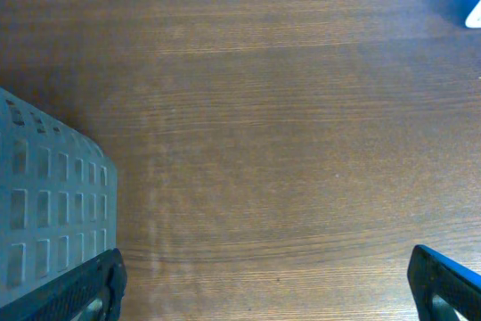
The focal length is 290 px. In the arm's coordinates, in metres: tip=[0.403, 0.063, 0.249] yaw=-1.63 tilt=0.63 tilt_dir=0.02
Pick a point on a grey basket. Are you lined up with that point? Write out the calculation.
Grey basket: pixel (49, 170)
Going straight down, the gripper lands at: (279, 226)
Error right in the image ≈ -0.176 m
Error up in the image ≈ 0.046 m
Image right, in the arm's axes = (cos(yaw), sin(yaw)) = (cos(-1.63), sin(-1.63)) = (-0.059, -0.998)
Image up, in the arm's axes = (-sin(yaw), cos(yaw)) = (0.998, -0.059)
Move = error right · image right + error up · image up = -0.176 · (-0.059, -0.998) + 0.046 · (0.998, -0.059) = (0.056, 0.173) m
Target = tip + move = (0.403, 0.063) + (0.056, 0.173) = (0.459, 0.236) m
Distance to move = √(0.056² + 0.173²) = 0.182 m
Lined up (within 0.02 m)? 0.182 ≥ 0.02, so no
